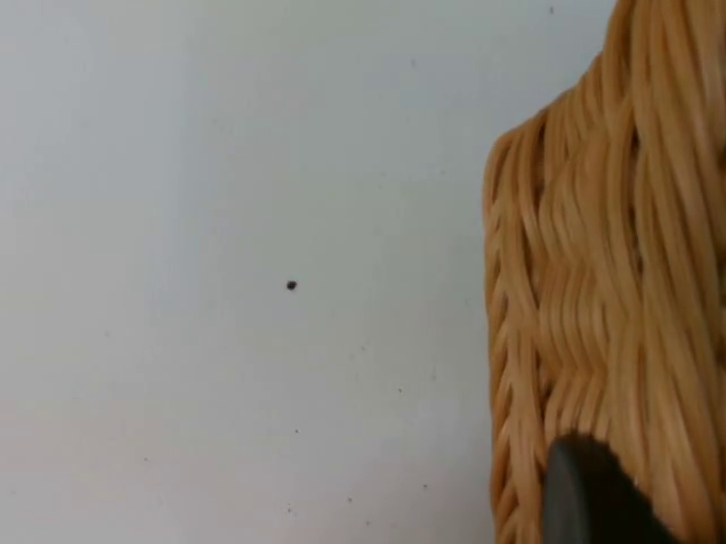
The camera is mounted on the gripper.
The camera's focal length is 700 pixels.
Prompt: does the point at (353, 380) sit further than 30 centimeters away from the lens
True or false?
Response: false

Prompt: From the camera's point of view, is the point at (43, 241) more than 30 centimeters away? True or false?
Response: false

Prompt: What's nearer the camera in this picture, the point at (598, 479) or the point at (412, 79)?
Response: point at (598, 479)

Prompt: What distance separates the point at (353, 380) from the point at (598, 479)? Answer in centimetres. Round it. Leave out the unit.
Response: 8

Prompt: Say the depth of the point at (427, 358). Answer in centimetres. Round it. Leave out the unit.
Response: 18

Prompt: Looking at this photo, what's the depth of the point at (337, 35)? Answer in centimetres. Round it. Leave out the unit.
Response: 18

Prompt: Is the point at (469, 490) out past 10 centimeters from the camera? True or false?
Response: true

